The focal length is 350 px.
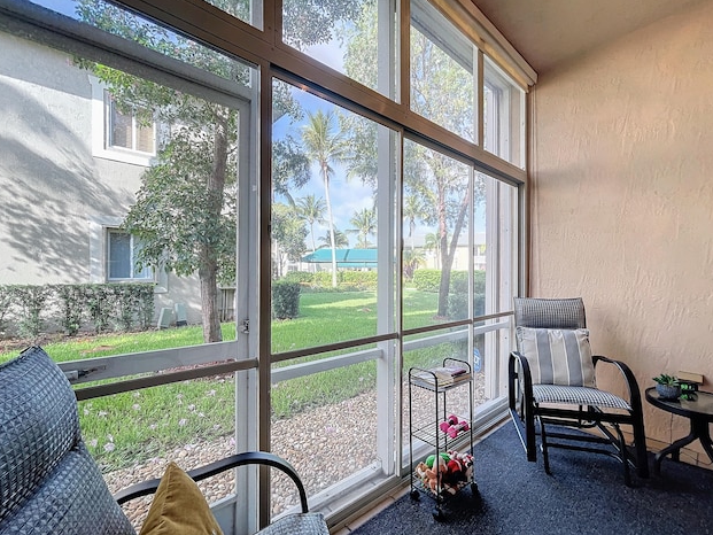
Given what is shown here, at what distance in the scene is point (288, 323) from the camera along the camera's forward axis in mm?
1668

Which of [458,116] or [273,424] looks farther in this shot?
[458,116]

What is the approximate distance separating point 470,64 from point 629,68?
128 centimetres

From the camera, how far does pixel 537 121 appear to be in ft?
10.8

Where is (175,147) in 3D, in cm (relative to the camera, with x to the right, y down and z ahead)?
(-69, -46, 136)

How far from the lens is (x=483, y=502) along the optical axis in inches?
76.4

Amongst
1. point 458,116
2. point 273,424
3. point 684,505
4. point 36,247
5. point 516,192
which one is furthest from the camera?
point 516,192

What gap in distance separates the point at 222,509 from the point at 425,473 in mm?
1044

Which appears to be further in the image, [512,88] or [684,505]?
[512,88]

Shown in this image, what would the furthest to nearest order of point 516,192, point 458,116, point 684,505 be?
point 516,192 > point 458,116 > point 684,505

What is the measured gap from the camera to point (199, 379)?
1.38 metres

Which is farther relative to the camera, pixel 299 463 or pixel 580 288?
pixel 580 288

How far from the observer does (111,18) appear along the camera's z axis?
1.20 m

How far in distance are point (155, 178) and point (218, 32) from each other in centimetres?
61

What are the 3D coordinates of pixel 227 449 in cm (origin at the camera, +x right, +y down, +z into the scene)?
(-54, 77, 149)

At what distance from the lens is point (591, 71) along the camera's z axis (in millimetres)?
2987

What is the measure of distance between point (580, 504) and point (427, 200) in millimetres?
2006

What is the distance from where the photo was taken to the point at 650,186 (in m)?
2.70

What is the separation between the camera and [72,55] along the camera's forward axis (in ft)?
3.73

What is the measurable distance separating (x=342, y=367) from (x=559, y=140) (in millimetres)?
2837

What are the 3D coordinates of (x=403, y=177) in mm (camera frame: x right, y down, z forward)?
(293, -561, 2203)

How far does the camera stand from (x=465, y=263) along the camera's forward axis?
282 centimetres

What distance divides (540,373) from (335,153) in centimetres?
217
